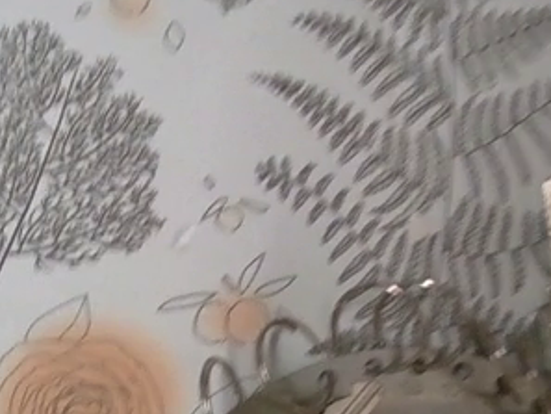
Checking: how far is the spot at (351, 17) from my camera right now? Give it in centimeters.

Around 18.4 centimeters.

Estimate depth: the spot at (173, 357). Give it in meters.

Approximately 0.166 meters.

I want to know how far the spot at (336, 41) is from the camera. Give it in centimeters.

It's about 18.3 centimeters away.

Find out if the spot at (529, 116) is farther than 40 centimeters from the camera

No

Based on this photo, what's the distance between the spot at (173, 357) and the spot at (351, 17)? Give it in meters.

0.094 meters or so.

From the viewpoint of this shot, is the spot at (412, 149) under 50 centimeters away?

Yes

